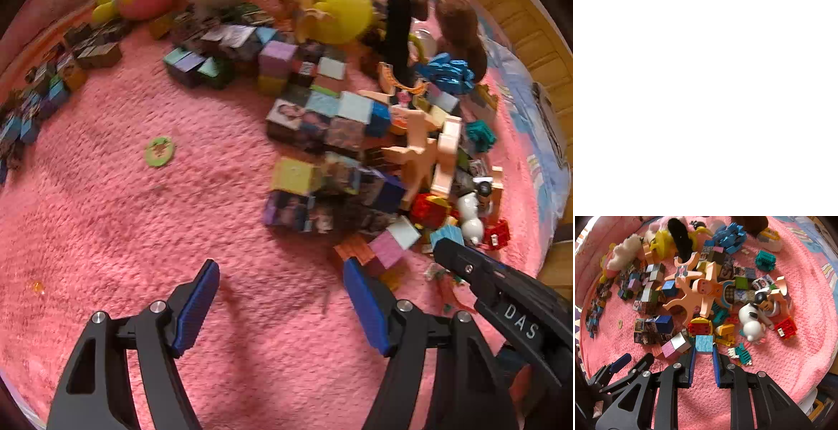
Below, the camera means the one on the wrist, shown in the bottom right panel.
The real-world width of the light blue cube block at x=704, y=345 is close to 2.1 cm.
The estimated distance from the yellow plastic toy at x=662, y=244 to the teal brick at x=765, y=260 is 20.6 cm.
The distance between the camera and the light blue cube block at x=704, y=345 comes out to 11.7 cm.
